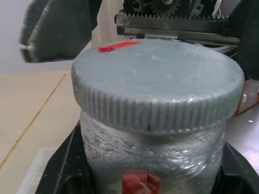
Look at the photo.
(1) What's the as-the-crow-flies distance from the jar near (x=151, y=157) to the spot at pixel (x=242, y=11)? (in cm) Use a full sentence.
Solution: Measured point to point, the jar near (x=151, y=157) and the spot at pixel (x=242, y=11) are 7.8 cm apart.
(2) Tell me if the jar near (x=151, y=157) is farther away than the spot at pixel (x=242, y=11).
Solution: no
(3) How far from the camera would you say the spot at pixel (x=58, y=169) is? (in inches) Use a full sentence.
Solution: In camera coordinates, the spot at pixel (x=58, y=169) has a depth of 2.3 in.
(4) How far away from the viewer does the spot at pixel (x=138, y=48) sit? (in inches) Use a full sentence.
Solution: The spot at pixel (x=138, y=48) appears at a camera distance of 2.7 in.
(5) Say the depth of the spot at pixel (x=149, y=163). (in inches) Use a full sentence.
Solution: The spot at pixel (x=149, y=163) appears at a camera distance of 2.1 in.
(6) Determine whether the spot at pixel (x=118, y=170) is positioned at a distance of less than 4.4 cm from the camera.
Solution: no
